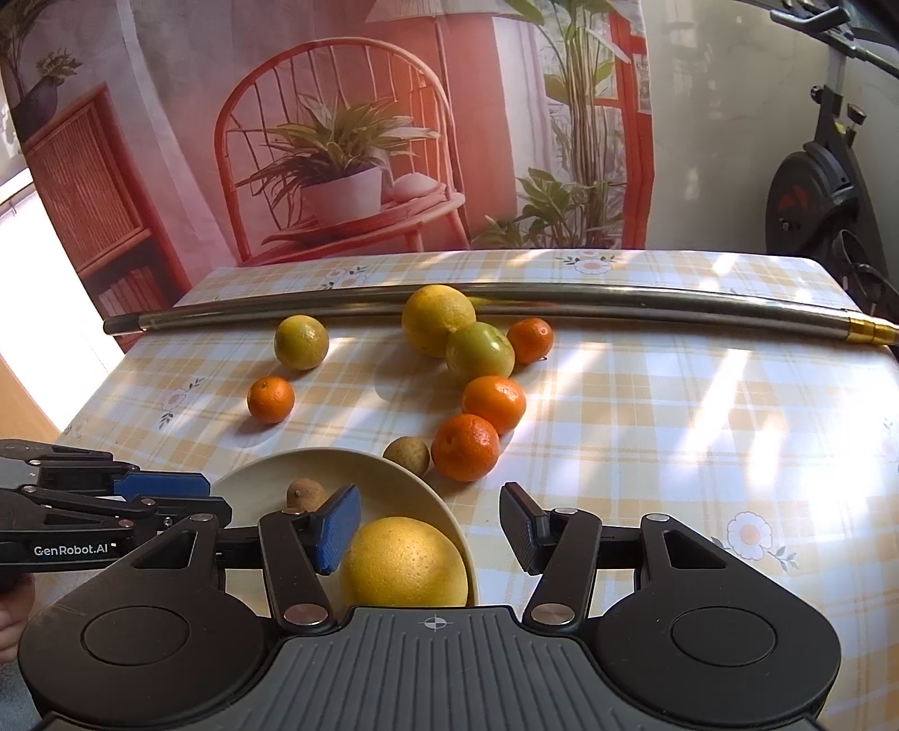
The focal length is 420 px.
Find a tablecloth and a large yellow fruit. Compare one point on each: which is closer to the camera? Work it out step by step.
Tablecloth: pixel (675, 422), depth ~ 24.0 cm
Large yellow fruit: pixel (439, 319), depth ~ 29.7 cm
Depths: 24.0 < 29.7
Closer to the camera: tablecloth
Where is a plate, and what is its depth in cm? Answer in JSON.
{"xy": [253, 484], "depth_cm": 24.7}
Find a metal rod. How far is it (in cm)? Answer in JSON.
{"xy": [646, 301], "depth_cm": 30.0}
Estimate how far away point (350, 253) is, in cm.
72.9
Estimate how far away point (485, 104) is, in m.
0.62
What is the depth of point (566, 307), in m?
0.32
